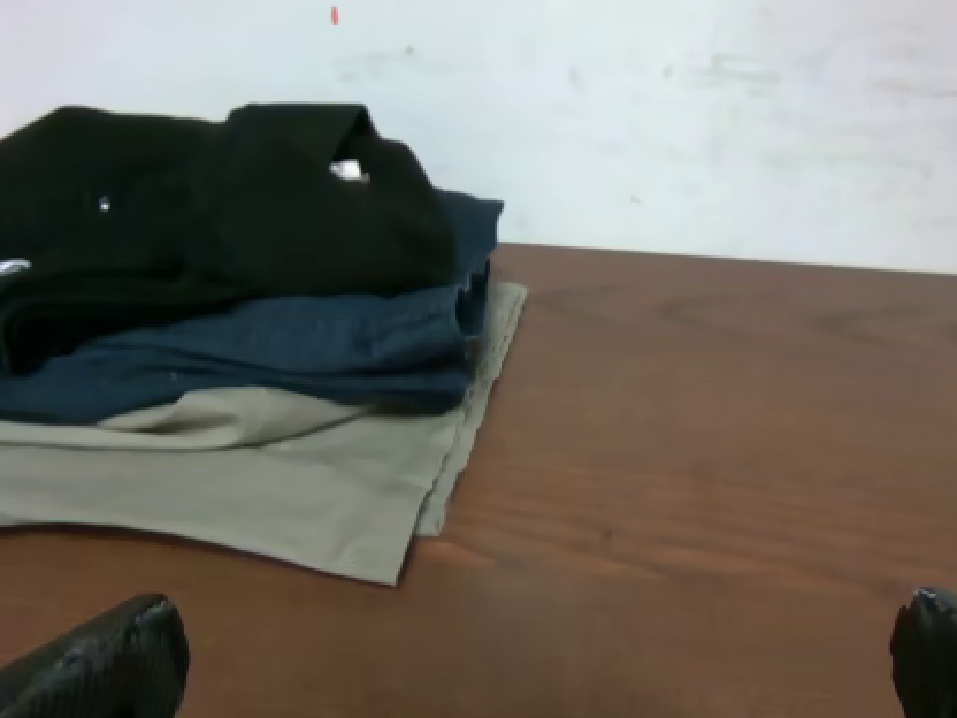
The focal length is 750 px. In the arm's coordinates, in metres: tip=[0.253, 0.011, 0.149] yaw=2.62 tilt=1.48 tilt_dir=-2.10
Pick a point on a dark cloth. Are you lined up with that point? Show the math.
Dark cloth: pixel (120, 224)
Going straight down, the gripper lands: below the picture
Gap right in the picture ~ -0.193 m
Gap up in the picture ~ 0.265 m
Picture right, in the arm's axes = (cos(yaw), sin(yaw)) = (cos(2.62), sin(2.62)) = (-0.867, 0.498)
Picture up, in the arm's axes = (-sin(yaw), cos(yaw)) = (-0.498, -0.867)
Move = gap right * picture right + gap up * picture up = -0.193 * (-0.867, 0.498) + 0.265 * (-0.498, -0.867) = (0.035, -0.326) m
New position = tip + move = (0.253, 0.011) + (0.035, -0.326) = (0.288, -0.315) m
Distance to move = sqrt(0.035**2 + (-0.326)**2) = 0.328 m
Lined up (within 0.02 m)? 0.328 >= 0.02, so no
